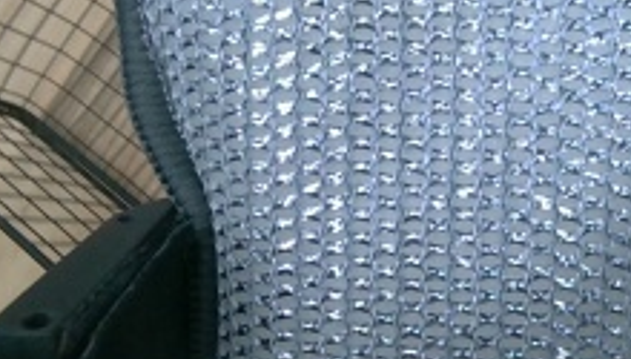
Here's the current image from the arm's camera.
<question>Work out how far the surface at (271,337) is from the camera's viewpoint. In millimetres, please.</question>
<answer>82 mm</answer>
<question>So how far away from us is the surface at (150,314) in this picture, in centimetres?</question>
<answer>7.6 cm</answer>
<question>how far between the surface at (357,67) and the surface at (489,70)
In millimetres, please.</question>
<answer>16 mm</answer>
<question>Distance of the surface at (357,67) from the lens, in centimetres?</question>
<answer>7.6 cm</answer>
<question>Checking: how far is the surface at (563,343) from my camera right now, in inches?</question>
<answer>3.0 in</answer>
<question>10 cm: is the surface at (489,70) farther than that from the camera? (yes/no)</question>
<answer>no</answer>
